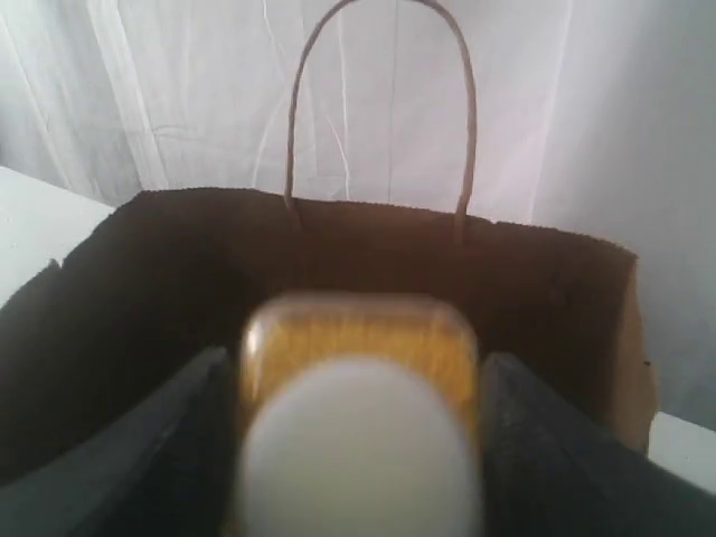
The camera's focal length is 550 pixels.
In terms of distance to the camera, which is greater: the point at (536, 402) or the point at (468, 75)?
point at (468, 75)
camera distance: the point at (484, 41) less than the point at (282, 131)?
yes
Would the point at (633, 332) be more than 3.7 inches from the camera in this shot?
yes
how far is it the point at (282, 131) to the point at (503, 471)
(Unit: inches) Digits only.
23.7
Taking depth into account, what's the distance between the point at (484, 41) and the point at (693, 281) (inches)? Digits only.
10.7
